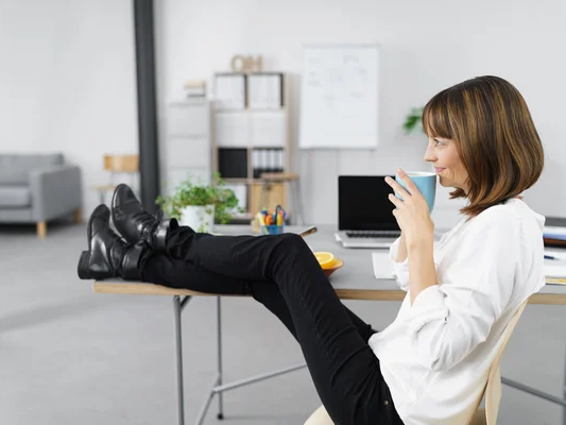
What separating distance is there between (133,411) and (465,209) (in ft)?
5.11

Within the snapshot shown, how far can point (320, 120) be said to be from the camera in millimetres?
5470

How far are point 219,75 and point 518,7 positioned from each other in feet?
9.25

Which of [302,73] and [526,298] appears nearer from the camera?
[526,298]

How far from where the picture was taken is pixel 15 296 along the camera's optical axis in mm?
3623

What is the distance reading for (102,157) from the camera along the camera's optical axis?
630 cm

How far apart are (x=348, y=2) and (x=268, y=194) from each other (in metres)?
1.98

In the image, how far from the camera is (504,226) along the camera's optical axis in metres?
1.06

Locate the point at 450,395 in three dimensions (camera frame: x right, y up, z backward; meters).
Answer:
(0.32, -0.35, -1.15)

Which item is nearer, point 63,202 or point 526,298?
point 526,298

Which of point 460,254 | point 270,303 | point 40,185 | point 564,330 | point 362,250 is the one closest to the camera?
point 460,254

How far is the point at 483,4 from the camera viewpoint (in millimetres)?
5562

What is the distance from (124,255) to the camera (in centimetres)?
153

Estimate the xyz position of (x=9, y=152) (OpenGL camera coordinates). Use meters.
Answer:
(-2.87, 0.63, -6.21)

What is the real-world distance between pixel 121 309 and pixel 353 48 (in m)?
3.24

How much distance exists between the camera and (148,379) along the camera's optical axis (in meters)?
2.46

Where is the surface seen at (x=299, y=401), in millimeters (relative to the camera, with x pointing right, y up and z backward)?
(66, -731, -2322)

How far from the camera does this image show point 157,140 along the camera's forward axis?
19.9 feet

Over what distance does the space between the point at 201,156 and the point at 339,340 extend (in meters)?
4.43

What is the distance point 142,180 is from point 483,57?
11.4 ft

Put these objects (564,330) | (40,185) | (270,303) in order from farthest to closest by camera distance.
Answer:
(40,185), (564,330), (270,303)

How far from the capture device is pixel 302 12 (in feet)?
18.9

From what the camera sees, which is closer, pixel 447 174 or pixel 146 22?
pixel 447 174
